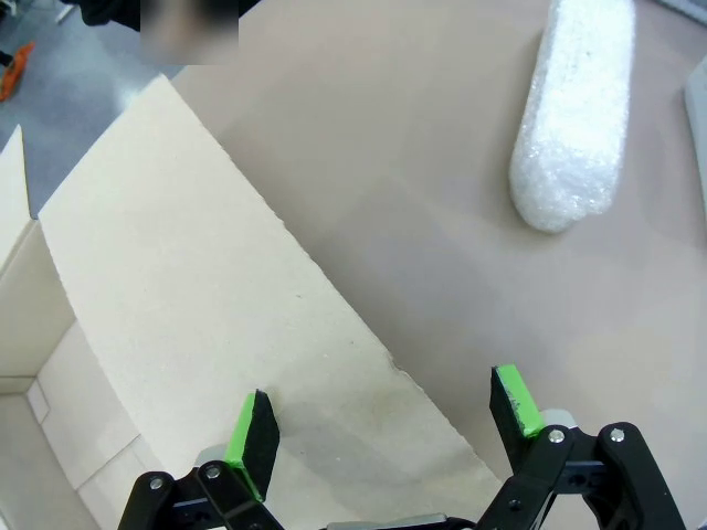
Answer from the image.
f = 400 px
- pixel <368, 188> depth estimate: 26.4 centimeters
- pixel <148, 515> depth estimate: 7.4 centimeters
- pixel <503, 229> depth estimate: 24.3 centimeters
- pixel <526, 155> depth estimate: 18.2 centimeters
- pixel <460, 195> depth estimate: 25.1 centimeters
- pixel <520, 107> depth estimate: 24.7 centimeters
- 3D distance between pixel <495, 305> and pixel <368, 188>: 11.3 centimeters
- pixel <495, 305> distance from viewpoint: 24.1 centimeters
